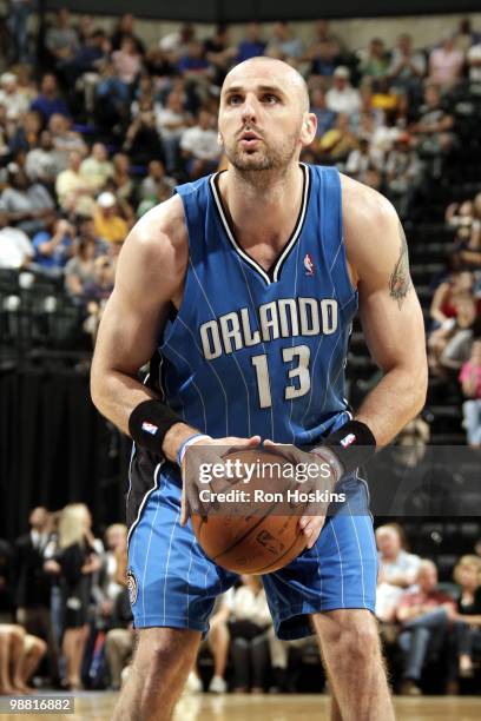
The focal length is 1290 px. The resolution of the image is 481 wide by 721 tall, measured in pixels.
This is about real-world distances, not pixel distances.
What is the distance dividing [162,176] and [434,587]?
7623 millimetres

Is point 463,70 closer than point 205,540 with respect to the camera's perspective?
No

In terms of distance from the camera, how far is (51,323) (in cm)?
1181

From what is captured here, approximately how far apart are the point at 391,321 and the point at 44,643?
707 centimetres

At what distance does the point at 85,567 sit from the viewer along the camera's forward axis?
10.5 metres

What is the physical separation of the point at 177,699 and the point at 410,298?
143 cm

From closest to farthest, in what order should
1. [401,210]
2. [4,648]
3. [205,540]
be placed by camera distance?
[205,540] → [4,648] → [401,210]

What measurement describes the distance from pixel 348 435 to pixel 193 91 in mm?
14310

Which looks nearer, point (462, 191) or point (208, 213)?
point (208, 213)

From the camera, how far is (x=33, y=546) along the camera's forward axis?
35.4ft

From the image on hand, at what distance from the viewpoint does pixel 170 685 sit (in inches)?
147

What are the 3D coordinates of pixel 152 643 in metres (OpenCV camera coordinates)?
(-0.25, 0.82, 3.75)

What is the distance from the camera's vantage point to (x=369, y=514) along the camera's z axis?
161 inches

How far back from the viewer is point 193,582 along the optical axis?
3861 millimetres

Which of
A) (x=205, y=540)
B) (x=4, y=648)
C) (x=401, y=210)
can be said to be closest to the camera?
(x=205, y=540)

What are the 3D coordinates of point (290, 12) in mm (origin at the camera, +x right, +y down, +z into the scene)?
(780, -5424, 20125)

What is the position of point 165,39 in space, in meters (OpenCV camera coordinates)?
(-1.10, -4.73, 19.03)

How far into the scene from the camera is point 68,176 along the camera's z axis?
14875 mm

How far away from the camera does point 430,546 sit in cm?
1000

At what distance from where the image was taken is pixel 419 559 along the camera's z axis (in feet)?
32.1

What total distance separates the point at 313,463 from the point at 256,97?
3.60 ft

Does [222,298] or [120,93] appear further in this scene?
[120,93]

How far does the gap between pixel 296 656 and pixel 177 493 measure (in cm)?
669
